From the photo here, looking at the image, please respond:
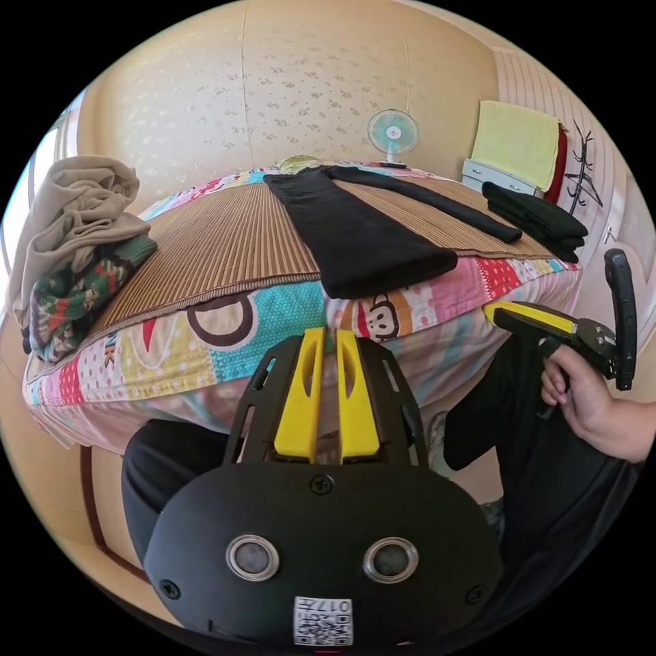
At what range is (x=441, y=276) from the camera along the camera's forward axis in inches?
8.41

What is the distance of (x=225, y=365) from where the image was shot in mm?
169

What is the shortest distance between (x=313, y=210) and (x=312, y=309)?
253mm

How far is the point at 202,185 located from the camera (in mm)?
1057

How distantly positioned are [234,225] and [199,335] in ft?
0.964

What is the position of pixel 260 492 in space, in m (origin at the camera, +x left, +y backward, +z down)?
(0.020, -0.042, 0.045)

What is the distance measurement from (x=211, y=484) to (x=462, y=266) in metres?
0.323

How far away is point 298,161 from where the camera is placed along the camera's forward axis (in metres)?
1.069

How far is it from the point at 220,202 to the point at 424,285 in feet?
2.408

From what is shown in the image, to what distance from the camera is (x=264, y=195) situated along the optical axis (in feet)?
1.726

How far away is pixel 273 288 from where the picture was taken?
0.638ft

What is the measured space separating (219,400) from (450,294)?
0.299m

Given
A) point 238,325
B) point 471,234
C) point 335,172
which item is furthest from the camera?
point 335,172

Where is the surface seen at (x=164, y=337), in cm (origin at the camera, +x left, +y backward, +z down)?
(17.9, -16.3, 0.3)

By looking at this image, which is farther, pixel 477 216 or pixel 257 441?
pixel 477 216

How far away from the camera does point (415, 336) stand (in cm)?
21.0

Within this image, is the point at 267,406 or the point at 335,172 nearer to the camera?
the point at 267,406

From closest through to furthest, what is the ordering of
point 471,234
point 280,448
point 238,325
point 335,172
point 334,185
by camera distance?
1. point 280,448
2. point 238,325
3. point 471,234
4. point 334,185
5. point 335,172

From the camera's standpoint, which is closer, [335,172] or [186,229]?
[186,229]

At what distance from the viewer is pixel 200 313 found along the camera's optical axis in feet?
0.574

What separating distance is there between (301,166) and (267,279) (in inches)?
54.03

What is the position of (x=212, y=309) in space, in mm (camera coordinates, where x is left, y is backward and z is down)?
(121, -179, -26)

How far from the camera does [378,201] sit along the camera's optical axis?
419mm
